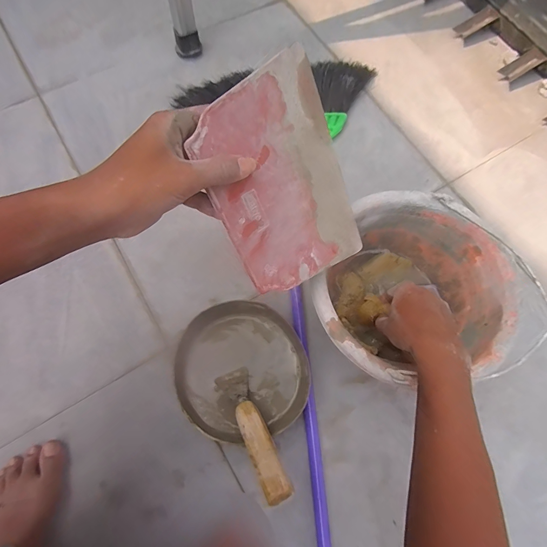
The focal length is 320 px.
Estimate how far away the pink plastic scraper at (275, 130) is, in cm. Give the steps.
Opposite edges: (238, 83), (330, 267)
Physical span ≈ 19.6 cm
Span in pixels = √((330 - 238)² + (267 - 83)²) = 206 px
Distance = focal length · physical span / span in pixels = 320 · 19.6 / 206 = 30.4 cm
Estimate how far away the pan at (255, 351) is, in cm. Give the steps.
Opposite edges: (242, 300), (242, 445)
Physical span ≈ 21.5 cm
Span in pixels = 445 - 300 = 145 px
Distance = focal length · physical span / span in pixels = 320 · 21.5 / 145 = 47.4 cm
